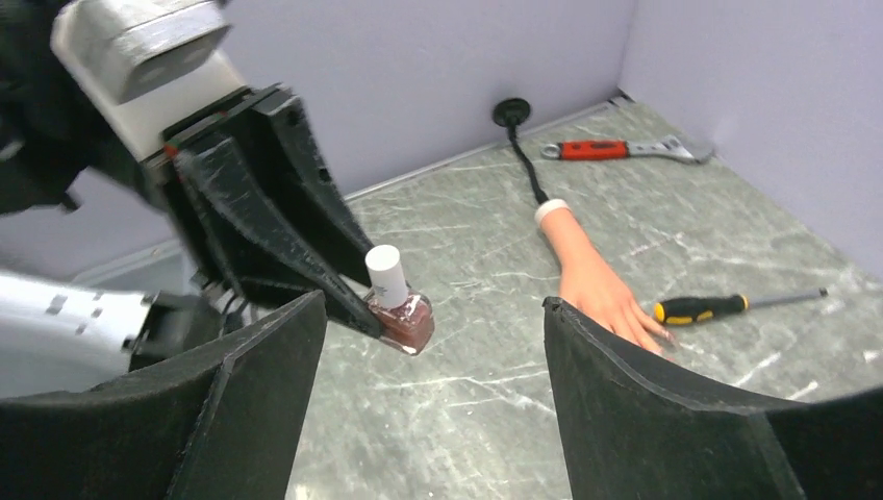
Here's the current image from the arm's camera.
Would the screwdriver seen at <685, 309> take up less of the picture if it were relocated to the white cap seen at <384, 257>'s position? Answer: No
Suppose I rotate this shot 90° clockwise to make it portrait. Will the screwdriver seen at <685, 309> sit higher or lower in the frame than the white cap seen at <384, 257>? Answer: Lower
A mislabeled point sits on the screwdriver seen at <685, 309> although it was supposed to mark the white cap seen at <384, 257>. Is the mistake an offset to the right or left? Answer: Right
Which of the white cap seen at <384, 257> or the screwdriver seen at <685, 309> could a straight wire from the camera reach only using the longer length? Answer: The screwdriver
